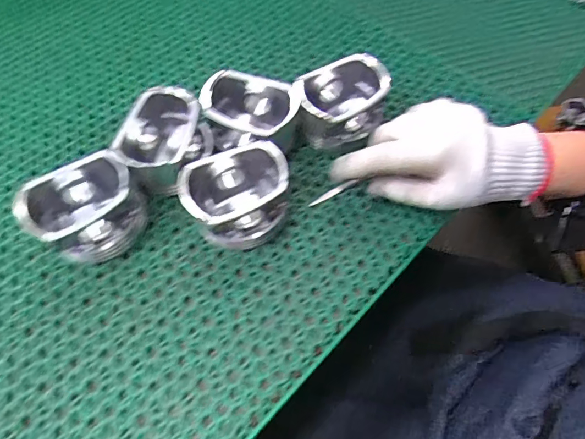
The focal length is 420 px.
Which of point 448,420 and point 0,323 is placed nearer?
point 0,323

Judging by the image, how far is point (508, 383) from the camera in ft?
1.173

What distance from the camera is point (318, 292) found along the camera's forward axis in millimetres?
313

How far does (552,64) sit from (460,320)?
298 millimetres

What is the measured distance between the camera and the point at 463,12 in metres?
0.503

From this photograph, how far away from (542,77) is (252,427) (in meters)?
0.429

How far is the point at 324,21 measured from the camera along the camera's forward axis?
18.00 inches

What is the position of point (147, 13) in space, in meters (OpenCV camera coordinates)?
(-0.163, -0.232, 0.468)

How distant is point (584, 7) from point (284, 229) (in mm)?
448

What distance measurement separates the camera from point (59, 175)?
31.0 centimetres

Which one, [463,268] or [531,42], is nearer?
[531,42]

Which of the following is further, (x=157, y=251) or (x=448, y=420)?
(x=448, y=420)

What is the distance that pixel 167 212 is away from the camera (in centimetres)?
34.2

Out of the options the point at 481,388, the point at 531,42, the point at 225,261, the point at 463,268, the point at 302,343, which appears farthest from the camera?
the point at 463,268

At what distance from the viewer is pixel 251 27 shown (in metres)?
0.459

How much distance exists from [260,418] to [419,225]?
0.189 metres

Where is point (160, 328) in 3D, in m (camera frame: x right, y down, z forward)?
(-0.095, 0.078, 0.299)

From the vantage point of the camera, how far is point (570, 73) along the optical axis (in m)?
0.424

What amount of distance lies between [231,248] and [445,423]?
0.262 metres

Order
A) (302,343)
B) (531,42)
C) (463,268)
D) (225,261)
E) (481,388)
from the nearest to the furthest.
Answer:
(302,343) < (225,261) < (481,388) < (531,42) < (463,268)

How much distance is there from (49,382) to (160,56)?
12.67 inches

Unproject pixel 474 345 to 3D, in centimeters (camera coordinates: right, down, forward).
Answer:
(20.3, 14.0, 46.3)

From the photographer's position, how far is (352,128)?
1.184 ft
